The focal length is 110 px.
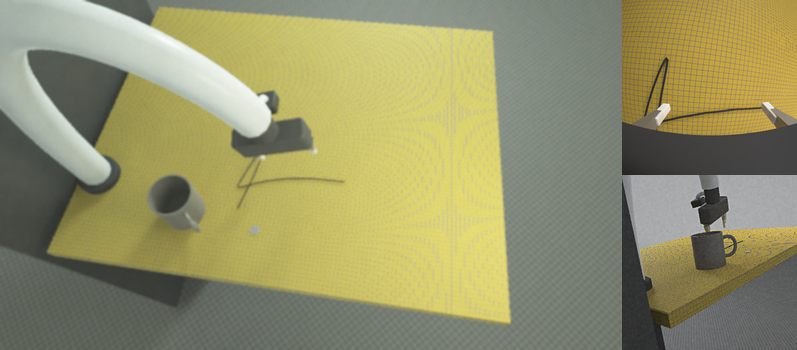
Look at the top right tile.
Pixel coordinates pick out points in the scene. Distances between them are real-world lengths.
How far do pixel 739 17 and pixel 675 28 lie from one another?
0.110m

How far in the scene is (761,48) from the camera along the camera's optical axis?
0.170m

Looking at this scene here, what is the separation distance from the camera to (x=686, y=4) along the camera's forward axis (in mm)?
133

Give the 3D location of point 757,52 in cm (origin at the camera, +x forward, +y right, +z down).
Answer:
(17.0, 8.6, -6.3)

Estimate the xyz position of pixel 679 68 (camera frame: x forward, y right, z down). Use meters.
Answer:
(0.152, -0.044, -0.027)

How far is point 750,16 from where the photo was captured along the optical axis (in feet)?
0.510

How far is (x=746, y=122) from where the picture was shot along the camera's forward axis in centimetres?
19.0

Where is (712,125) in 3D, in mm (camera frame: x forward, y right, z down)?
(178, 5, 67)

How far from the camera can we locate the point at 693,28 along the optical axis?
0.144 metres

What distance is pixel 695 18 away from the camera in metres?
0.141

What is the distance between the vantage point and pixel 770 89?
189mm

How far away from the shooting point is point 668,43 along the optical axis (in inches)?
5.57

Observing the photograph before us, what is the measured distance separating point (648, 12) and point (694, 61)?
0.119m

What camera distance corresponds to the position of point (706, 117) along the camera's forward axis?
173 mm

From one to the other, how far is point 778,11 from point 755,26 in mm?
98

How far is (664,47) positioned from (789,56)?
255 millimetres
